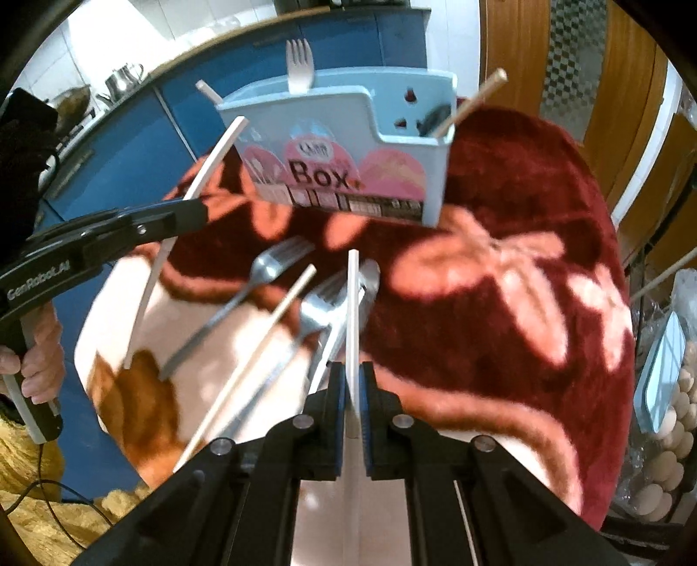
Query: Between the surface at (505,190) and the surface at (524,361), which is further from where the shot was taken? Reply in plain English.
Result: The surface at (505,190) sits farther back.
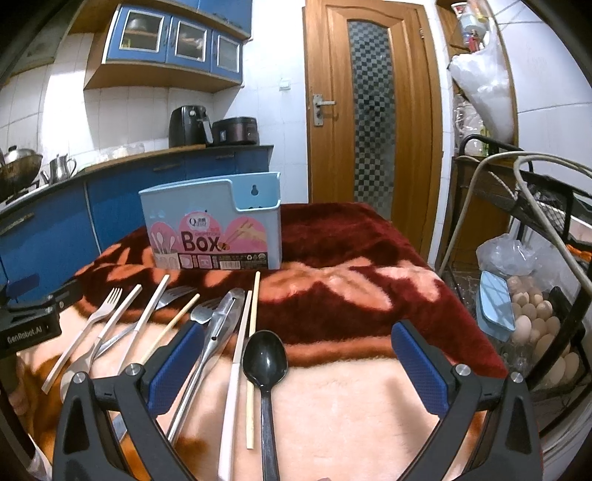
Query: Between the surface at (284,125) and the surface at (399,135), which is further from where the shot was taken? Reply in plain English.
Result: The surface at (284,125) sits farther back.
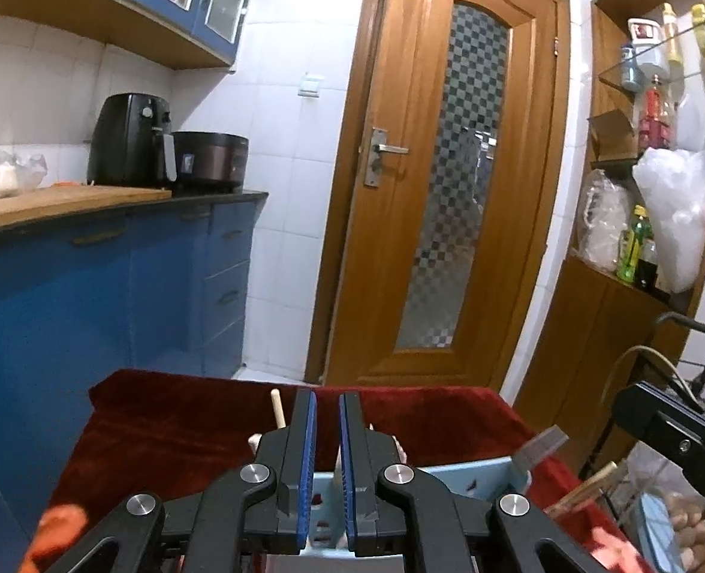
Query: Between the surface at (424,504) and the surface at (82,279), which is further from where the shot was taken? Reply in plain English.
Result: The surface at (82,279) sits farther back.
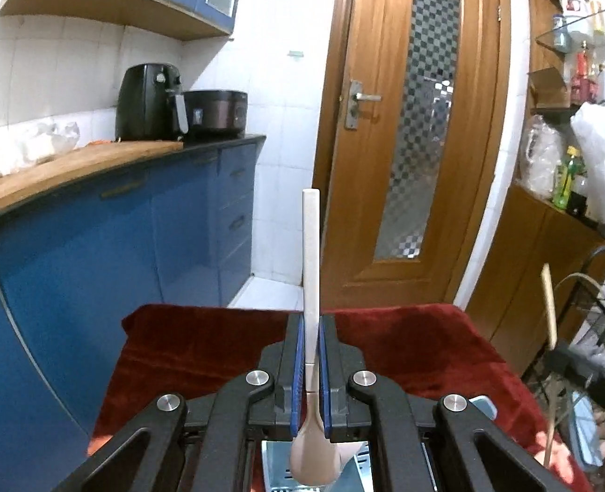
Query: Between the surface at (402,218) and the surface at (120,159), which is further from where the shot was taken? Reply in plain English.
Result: The surface at (402,218) sits farther back.
